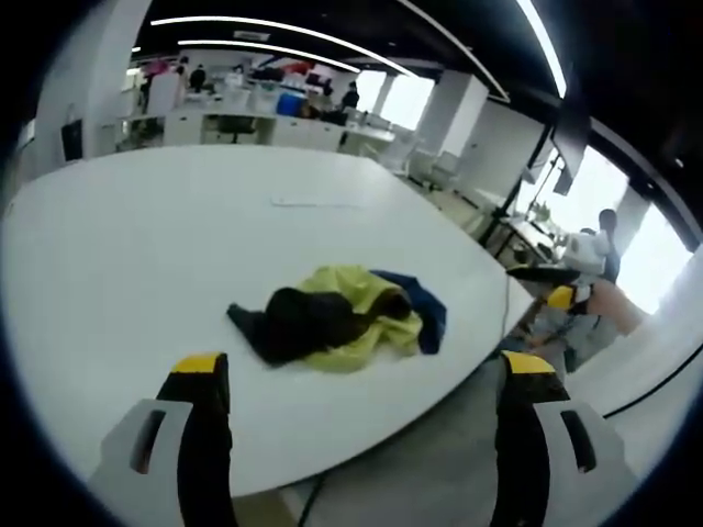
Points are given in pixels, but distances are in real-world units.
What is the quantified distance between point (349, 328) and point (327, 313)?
57mm

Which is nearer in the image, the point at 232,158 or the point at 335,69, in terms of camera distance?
the point at 232,158

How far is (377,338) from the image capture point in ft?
1.12

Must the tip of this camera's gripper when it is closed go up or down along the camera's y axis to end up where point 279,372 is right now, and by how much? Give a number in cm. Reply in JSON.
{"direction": "down", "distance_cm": 10.2}

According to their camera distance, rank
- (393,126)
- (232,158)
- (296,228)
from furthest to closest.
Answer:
(393,126) → (232,158) → (296,228)

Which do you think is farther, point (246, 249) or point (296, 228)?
point (296, 228)

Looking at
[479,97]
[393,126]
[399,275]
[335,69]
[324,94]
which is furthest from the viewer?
[335,69]

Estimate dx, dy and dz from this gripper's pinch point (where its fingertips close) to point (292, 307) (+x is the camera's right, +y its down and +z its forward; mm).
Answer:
(-79, 10, 143)

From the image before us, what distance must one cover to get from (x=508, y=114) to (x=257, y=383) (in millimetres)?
5739

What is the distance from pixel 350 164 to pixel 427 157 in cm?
281.5

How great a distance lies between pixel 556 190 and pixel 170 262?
7.867ft

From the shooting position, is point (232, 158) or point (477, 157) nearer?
point (232, 158)

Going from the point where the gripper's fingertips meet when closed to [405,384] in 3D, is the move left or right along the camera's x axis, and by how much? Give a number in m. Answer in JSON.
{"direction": "right", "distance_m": 0.071}

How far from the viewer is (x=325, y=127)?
2286 millimetres

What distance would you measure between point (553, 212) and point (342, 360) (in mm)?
4231

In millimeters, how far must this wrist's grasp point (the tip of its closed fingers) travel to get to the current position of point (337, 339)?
194

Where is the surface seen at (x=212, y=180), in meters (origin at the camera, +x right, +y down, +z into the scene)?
(-0.459, -0.238, 0.587)

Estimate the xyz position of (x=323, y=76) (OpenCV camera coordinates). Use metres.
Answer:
(-0.833, -4.031, 3.980)

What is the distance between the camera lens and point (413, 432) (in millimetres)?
272

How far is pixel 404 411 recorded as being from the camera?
0.912ft

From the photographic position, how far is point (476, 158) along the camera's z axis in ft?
14.59

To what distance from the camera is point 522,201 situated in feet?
2.84

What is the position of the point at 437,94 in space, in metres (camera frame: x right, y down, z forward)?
(1.555, -3.300, 3.700)

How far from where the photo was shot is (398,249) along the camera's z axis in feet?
2.03

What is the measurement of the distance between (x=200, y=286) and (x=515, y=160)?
208.47 inches

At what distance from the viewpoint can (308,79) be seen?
3940mm

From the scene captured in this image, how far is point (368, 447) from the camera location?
0.22 meters
